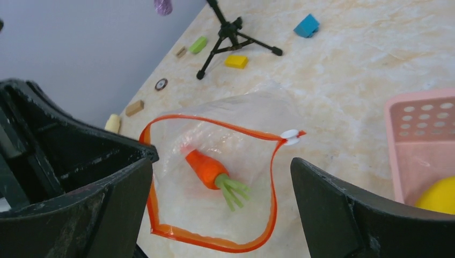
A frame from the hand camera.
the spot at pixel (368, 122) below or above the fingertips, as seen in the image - Above.
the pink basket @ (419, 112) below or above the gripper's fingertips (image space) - Above.
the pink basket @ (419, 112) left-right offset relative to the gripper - Right 0.20 m.
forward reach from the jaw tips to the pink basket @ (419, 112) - 0.09 m.
